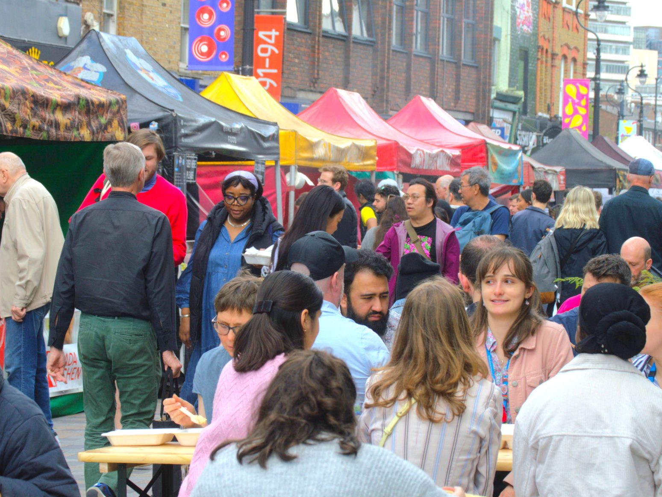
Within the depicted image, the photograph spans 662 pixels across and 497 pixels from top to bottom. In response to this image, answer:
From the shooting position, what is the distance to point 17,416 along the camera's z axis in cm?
378

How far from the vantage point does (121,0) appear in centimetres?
2030

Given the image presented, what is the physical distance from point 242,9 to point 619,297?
2117cm

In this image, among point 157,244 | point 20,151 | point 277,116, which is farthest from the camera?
point 277,116

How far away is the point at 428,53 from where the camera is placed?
32.6 meters

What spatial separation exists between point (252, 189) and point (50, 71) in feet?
13.7

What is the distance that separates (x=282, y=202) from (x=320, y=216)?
961 centimetres

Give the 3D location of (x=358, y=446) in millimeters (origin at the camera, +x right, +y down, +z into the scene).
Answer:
(61, 440, 2568)

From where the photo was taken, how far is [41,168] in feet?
40.1

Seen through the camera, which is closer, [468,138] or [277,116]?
[277,116]

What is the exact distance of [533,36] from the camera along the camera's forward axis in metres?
42.0

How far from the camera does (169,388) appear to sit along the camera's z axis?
25.5 feet

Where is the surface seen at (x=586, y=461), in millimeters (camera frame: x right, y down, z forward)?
(839, 699, 3808)

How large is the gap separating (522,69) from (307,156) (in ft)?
91.7

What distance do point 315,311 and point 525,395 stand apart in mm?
1544

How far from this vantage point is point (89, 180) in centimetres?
1221

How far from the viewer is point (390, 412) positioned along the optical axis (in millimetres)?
4226

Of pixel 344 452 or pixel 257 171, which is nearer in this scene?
pixel 344 452

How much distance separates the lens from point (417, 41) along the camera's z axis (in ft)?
106

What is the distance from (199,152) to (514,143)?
28.3 metres

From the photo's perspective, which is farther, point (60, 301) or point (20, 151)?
point (20, 151)

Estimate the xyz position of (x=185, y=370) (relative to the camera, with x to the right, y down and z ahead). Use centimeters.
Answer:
(-108, 91, 855)

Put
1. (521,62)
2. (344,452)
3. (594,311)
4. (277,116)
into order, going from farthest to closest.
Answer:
(521,62) > (277,116) > (594,311) > (344,452)
